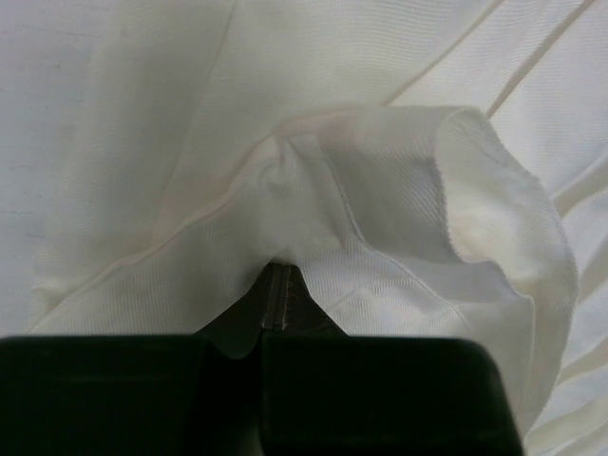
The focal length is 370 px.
1. Find the distance between the clothing at x=399, y=170 and the camera. No need to be exact.
Approx. 13 cm
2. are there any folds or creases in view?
yes, several
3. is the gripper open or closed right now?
the gripper looks closed, with its tips together.
4. From this vantage point, how far off is pixel x=416, y=133? No need to be exact.
Approx. 13 cm
5. Pixel x=370, y=26 is how far from the camera? No need to be exact.
Approx. 11 cm
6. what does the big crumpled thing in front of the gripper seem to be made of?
soft knit fabric
7. quick check: pixel x=573, y=202 or pixel x=440, y=73 closer to cam?
Pixel x=440, y=73
